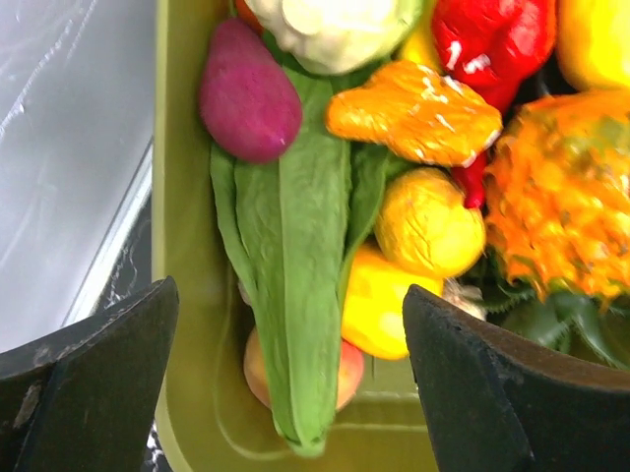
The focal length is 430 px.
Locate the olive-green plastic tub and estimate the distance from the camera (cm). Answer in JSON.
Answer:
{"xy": [179, 197], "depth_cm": 20.4}

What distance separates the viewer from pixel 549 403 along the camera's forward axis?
2.52 inches

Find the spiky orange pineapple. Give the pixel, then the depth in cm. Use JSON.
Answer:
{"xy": [598, 187], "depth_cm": 19.1}

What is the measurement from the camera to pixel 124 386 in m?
0.10

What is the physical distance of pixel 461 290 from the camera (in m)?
0.29

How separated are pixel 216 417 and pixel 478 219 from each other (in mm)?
176

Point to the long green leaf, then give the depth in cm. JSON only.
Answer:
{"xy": [297, 246], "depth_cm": 21.8}

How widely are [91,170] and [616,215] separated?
1.070 feet

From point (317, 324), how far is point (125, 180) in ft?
0.77

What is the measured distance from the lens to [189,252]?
220 mm

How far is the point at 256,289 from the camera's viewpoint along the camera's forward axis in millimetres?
235

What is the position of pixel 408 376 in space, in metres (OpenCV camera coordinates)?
(0.069, 0.105, 0.320)

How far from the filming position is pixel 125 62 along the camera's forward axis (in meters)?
0.29

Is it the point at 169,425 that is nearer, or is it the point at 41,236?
the point at 169,425

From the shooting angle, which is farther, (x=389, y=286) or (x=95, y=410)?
(x=389, y=286)

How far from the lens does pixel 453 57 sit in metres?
0.22

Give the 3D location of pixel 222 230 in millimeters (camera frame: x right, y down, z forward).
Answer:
(-52, -3, 239)

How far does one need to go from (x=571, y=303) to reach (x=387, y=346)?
0.340 ft

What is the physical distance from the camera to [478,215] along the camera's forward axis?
22.8 centimetres

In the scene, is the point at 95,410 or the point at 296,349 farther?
the point at 296,349
